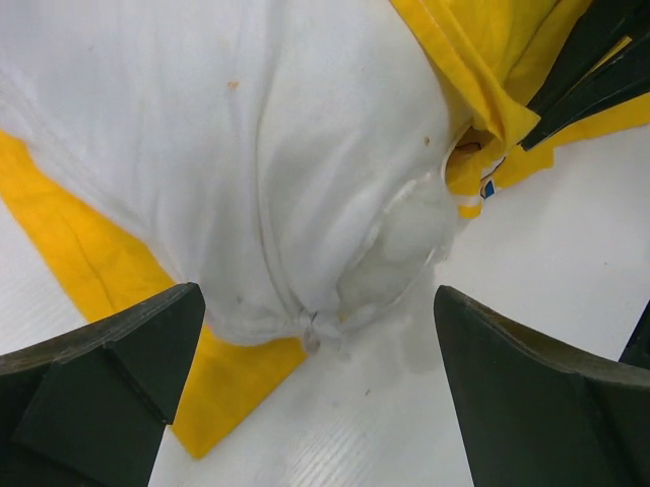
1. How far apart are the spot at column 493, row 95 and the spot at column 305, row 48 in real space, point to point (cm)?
A string stretched from the spot at column 493, row 95 to the spot at column 305, row 48 would measure 7.7 cm.
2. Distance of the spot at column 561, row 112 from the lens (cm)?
The spot at column 561, row 112 has a depth from the camera of 20.2 cm.
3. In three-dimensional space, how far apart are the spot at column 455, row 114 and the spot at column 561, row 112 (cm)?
The distance from the spot at column 455, row 114 to the spot at column 561, row 112 is 7.8 cm.
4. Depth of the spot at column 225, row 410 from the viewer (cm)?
The spot at column 225, row 410 is at a depth of 24.9 cm.
